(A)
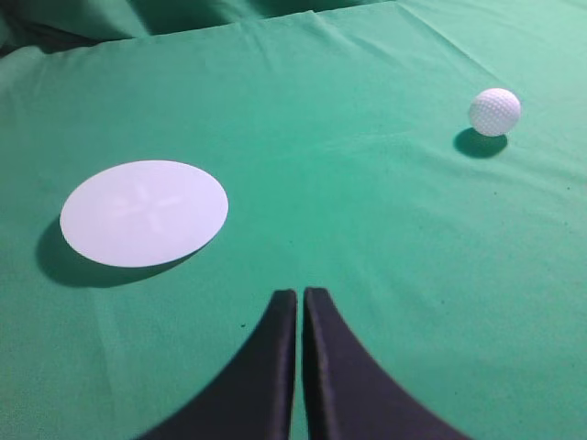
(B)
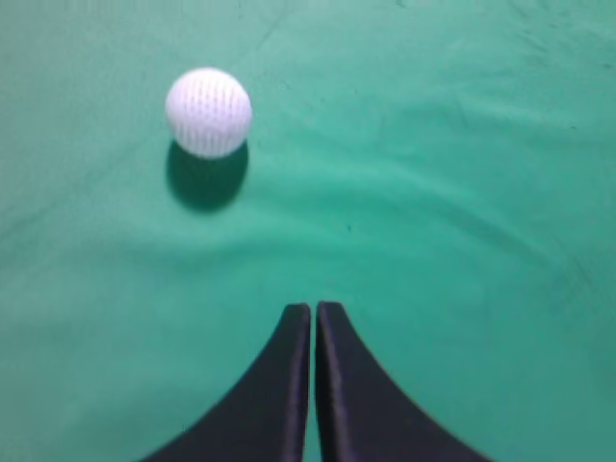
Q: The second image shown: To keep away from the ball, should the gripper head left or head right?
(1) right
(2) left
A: (1)
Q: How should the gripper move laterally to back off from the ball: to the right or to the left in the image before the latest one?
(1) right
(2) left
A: (2)
